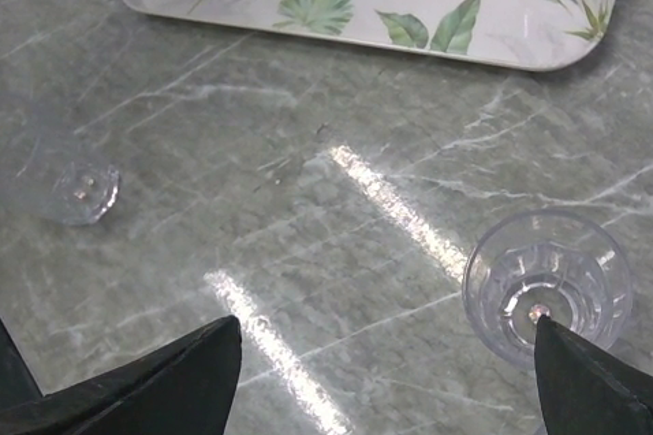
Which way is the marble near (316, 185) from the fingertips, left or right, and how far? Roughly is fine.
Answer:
Estimate: 65 millimeters to the left.
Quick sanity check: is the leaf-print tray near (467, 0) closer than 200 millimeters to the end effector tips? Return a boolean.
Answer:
False
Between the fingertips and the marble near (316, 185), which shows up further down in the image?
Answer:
The fingertips are further down in the image.
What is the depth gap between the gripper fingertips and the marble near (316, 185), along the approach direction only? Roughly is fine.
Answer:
That'd be 234 millimeters.
